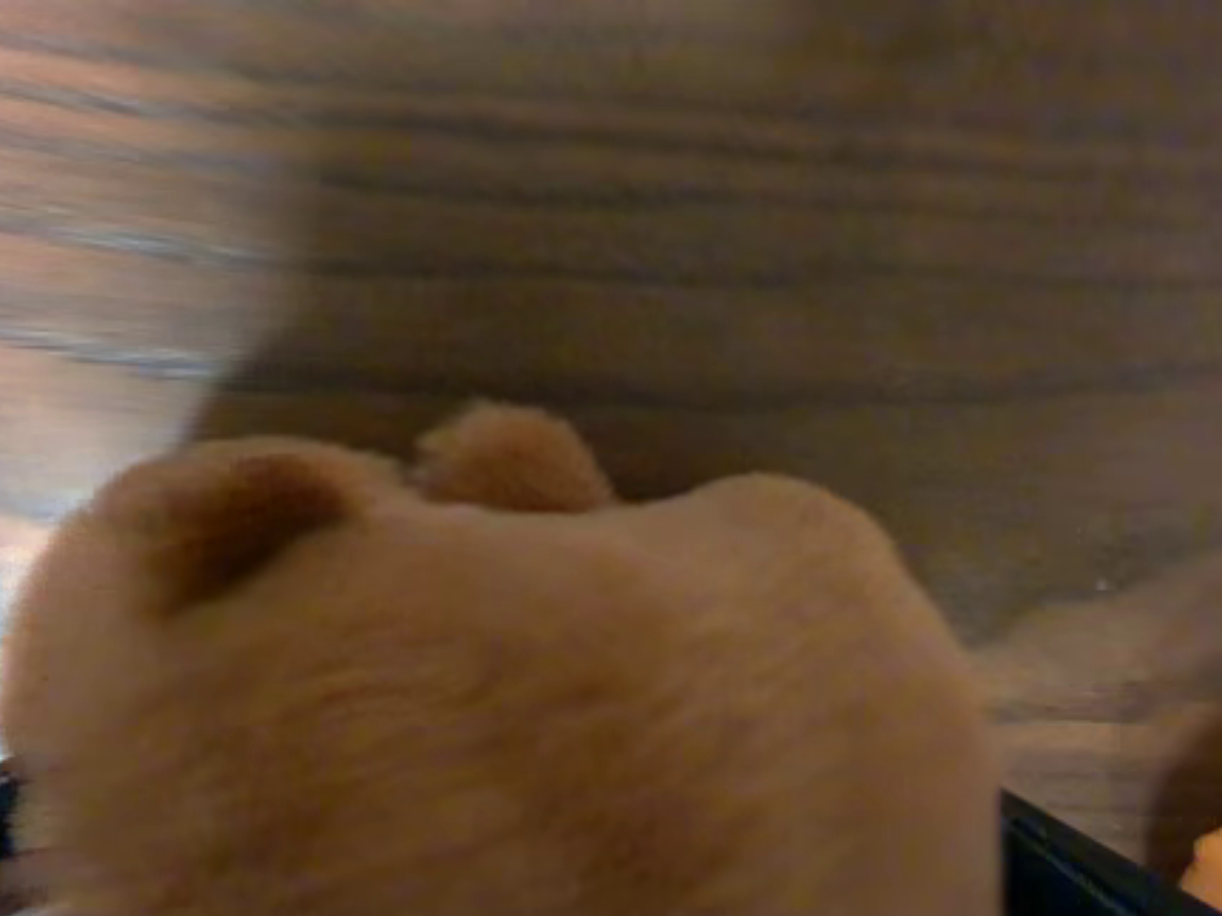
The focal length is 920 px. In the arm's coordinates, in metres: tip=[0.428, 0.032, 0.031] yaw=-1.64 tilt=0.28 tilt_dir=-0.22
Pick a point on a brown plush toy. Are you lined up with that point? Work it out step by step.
Brown plush toy: pixel (491, 747)
Going straight down, the gripper lands at: (482, 697)
Offset right in the picture ≈ 0.000 m
Offset up in the picture ≈ 0.017 m (measured parallel to the ground, though from here the point appears below the landing spot)
Picture right, in the arm's axes = (cos(yaw), sin(yaw)) = (cos(-1.64), sin(-1.64)) = (-0.069, -0.998)
Picture up, in the arm's axes = (-sin(yaw), cos(yaw)) = (0.998, -0.069)
Move = offset right × picture right + offset up × picture up = 0.000 × (-0.069, -0.998) + 0.017 × (0.998, -0.069) = (0.017, -0.001) m
New position = tip + move = (0.428, 0.032) + (0.017, -0.001) = (0.445, 0.031) m
Length of the move = √(0.017² + (-0.001)²) = 0.017 m
Lined up (within 0.02 m)? 0.017 < 0.02, so yes
